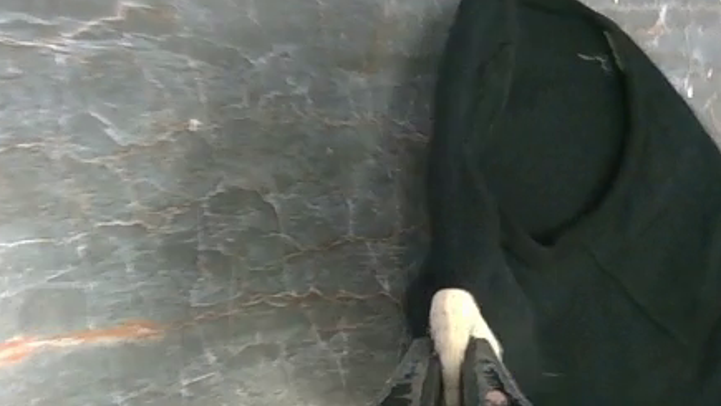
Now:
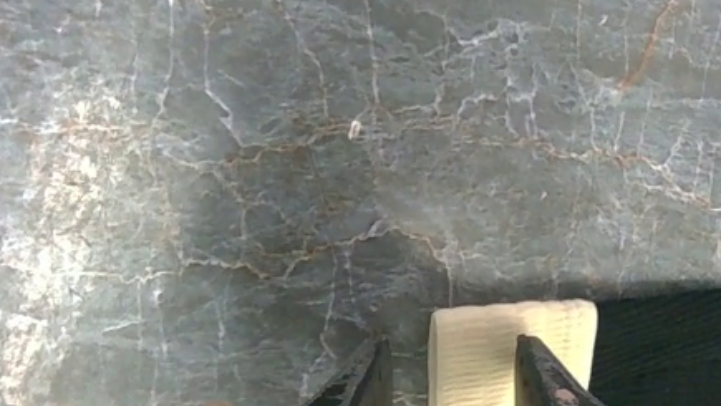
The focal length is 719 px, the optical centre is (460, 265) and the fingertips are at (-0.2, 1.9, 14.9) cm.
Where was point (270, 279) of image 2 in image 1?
[156, 229]
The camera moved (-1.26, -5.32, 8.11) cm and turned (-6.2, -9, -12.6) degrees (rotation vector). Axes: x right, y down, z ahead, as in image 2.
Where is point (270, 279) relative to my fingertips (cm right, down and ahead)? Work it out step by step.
Match in image 1: (156, 229)
Lens distortion: small
With the camera's turn undone = (156, 229) rotated by (6.2, 9, 12.6) degrees = (300, 103)
Parallax in y = 103 - 279 = -176 px
Pixels from centre = 103 - 265 = -162 px
Depth = (focal length · move down - pixels from centre · move ahead) / parallax = (719 · (-5.32) - (-162) · 8.11) / (-176) = (-3825.08 - (-1313.82)) / (-176) = -2511.26 / (-176) = 14.3 cm
Right of the camera = (x - centre x) · depth / focal length = (270 - 460) · 14.3 / 719 = -3.8 cm
Down from the camera = (y - centre y) · depth / focal length = (279 - 265) · 14.3 / 719 = 0.3 cm
Offset = (right, down, depth) - fingertips = (-3.8, 0.3, 14.3) - (-0.2, 1.9, 14.9) = (-3.6, -1.6, -0.6) cm
Between the fingers? maybe
